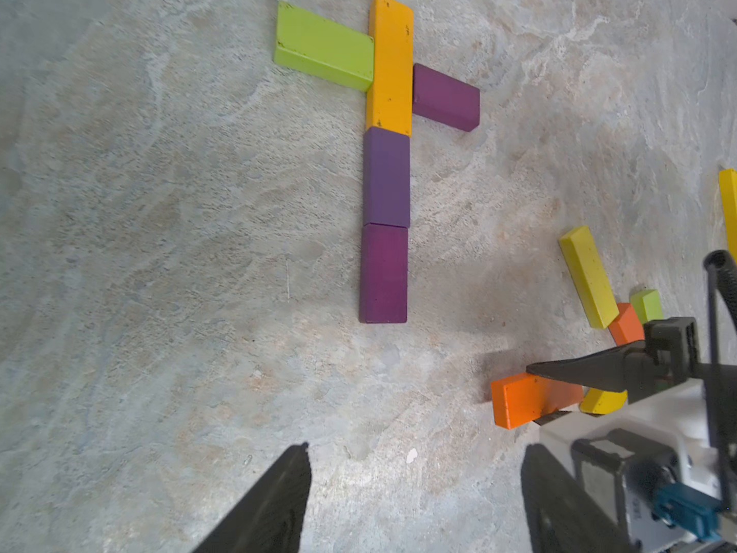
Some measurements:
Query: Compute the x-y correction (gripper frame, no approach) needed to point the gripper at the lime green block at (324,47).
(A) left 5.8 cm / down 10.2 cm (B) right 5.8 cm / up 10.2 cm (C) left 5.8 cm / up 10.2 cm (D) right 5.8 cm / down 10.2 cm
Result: C
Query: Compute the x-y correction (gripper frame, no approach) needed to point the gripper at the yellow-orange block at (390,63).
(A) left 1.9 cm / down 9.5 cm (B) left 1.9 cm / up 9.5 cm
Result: B
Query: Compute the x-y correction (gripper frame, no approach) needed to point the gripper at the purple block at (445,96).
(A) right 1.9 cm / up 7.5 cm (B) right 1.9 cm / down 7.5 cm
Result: A
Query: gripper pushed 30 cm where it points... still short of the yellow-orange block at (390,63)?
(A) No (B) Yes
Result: A
